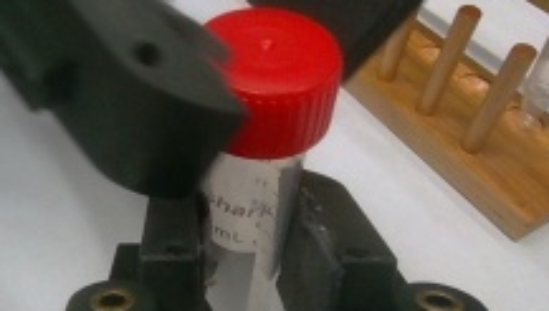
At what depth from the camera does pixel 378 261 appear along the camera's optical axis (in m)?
0.076

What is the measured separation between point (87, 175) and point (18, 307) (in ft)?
0.238

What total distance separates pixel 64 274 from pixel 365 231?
171 mm

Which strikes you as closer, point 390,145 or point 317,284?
point 317,284

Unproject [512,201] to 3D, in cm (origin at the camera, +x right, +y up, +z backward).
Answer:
(10.3, -2.1, -26.0)

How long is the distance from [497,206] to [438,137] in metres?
0.042

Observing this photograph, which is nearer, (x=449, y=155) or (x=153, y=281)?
(x=153, y=281)

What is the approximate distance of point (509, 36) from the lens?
0.378m

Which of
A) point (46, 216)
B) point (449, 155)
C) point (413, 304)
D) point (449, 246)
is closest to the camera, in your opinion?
point (413, 304)

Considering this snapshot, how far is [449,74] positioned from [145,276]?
0.231 meters

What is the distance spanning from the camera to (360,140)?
29.5cm

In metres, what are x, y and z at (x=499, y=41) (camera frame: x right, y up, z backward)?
(0.138, 0.070, -0.372)

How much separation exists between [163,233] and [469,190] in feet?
0.731

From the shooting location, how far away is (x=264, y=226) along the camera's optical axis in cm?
8.6

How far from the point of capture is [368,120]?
306mm

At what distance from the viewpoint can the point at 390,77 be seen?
0.306 meters

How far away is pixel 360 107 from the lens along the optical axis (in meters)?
0.313

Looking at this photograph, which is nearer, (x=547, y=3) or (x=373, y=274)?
(x=373, y=274)

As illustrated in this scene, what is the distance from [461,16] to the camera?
25.2cm

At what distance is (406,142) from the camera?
11.65 inches

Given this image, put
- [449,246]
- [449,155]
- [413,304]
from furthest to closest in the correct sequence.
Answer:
1. [449,155]
2. [449,246]
3. [413,304]

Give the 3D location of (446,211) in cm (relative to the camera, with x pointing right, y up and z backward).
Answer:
(7.9, -2.6, -27.0)
